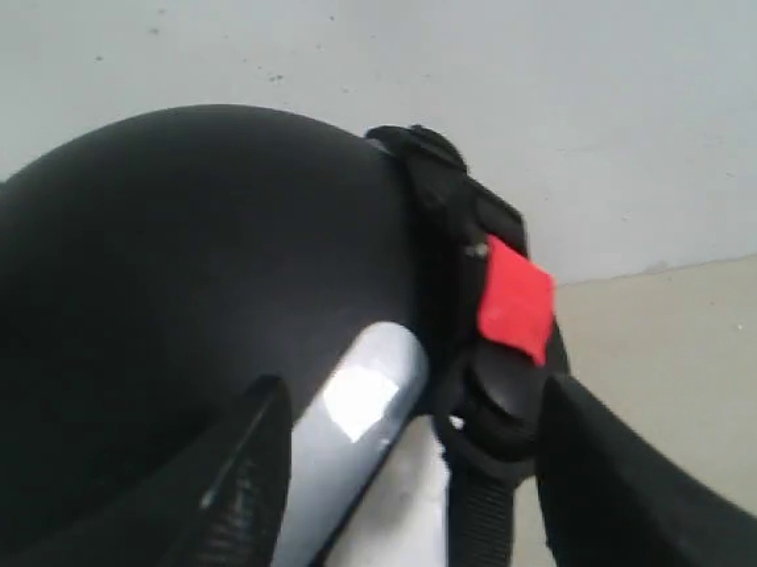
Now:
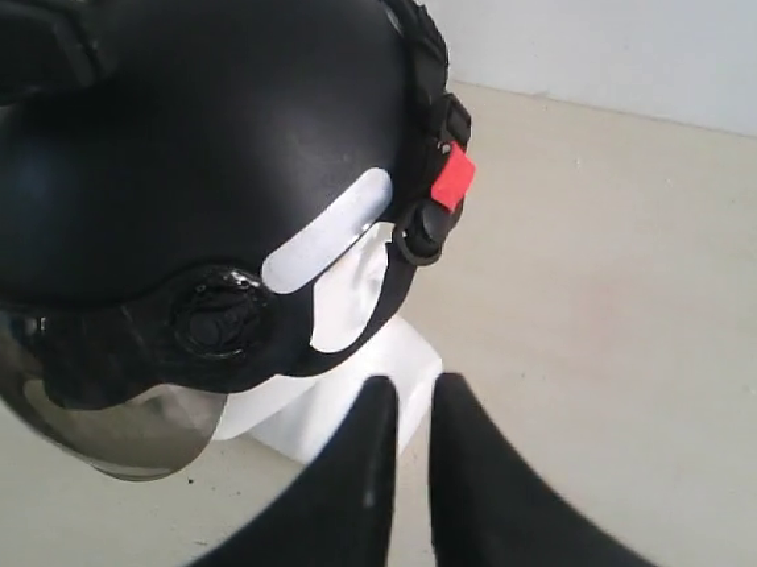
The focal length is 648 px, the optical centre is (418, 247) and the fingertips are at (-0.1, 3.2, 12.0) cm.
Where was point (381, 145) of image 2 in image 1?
[388, 287]
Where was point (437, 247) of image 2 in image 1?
[531, 432]
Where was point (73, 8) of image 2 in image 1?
out of view
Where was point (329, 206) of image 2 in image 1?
[317, 394]
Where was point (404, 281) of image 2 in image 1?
[496, 515]
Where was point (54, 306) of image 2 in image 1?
out of view
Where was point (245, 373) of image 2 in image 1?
out of view
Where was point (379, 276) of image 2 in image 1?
[440, 518]
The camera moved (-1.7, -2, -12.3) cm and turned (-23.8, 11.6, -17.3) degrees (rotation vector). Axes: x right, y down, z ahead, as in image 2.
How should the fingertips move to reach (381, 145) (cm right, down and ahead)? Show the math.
Match in image 1: (388, 287)
Lens distortion: small
Corrected for the turn = (388, 287) rotated by (23.8, -11.6, 17.3) degrees = (279, -26)
Shift in y = -26 - 145 = -171 px
Pixels from centre = -26 - 247 = -273 px
Depth = (focal length · move down - pixels from centre · move ahead) / shift = (648 · (-2) - (-273) · (-12.3)) / (-171) = (-1296 - 3357.9) / (-171) = -4653.9 / (-171) = 27.2 cm
Right of the camera = (x - centre x) · depth / focal length = (381 - 418) · 27.2 / 648 = -1.6 cm
Down from the camera = (y - centre y) · depth / focal length = (145 - 247) · 27.2 / 648 = -4.3 cm
From the fingertips = (right, down, depth) - fingertips = (-1.6, -4.3, 27.2) - (-0.1, 3.2, 12.0) = (-1.5, -7.5, 15.2) cm
Between the fingers? no
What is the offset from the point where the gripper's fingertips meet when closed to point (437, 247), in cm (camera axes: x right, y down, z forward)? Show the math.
Match in image 1: (531, 432)
Lens distortion: small
Corrected for the turn = (531, 432) rotated by (23.8, -11.6, 17.3) degrees = (380, 165)
Shift in y = 165 - 247 = -82 px
Pixels from centre = 165 - 247 = -82 px
Depth = (focal length · move down - pixels from centre · move ahead) / shift = (648 · (-2) - (-82) · (-12.3)) / (-82) = (-1296 - 1008.6) / (-82) = -2304.6 / (-82) = 28.1 cm
Right of the camera = (x - centre x) · depth / focal length = (437 - 418) · 28.1 / 648 = 0.8 cm
Down from the camera = (y - centre y) · depth / focal length = (247 - 247) · 28.1 / 648 = 0.0 cm
From the fingertips = (right, down, depth) - fingertips = (0.8, 0.0, 28.1) - (-0.1, 3.2, 12.0) = (0.9, -3.2, 16.1) cm
Between the fingers? no
